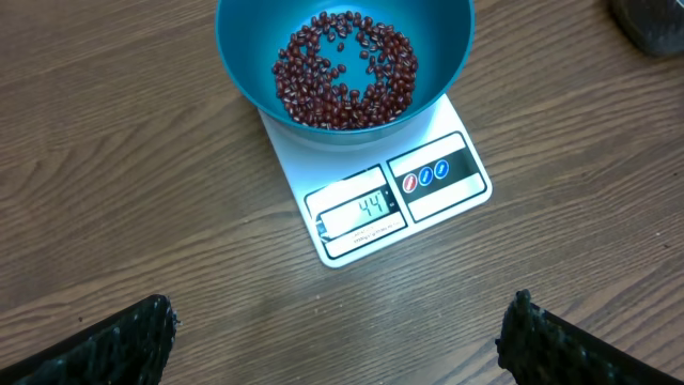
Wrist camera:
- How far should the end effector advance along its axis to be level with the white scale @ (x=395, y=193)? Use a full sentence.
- Moving straight along its axis, the tool tip reaches the level of the white scale @ (x=395, y=193) after 18.1 centimeters.
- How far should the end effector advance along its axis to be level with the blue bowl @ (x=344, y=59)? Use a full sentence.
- Moving straight along its axis, the tool tip reaches the level of the blue bowl @ (x=344, y=59) after 23.3 centimeters.
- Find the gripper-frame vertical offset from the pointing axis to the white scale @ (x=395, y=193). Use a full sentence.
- The TCP, moving up or down in the tool frame to center on the white scale @ (x=395, y=193), needs to go 5.1 centimeters down.
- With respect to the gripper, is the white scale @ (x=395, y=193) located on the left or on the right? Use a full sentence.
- The lateral correction needed for the white scale @ (x=395, y=193) is to the right.
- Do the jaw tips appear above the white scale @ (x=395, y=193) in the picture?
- No.
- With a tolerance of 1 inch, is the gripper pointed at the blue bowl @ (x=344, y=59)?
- No
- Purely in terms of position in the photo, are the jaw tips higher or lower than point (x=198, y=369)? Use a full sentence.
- In the photo, the jaw tips appear higher than point (x=198, y=369).
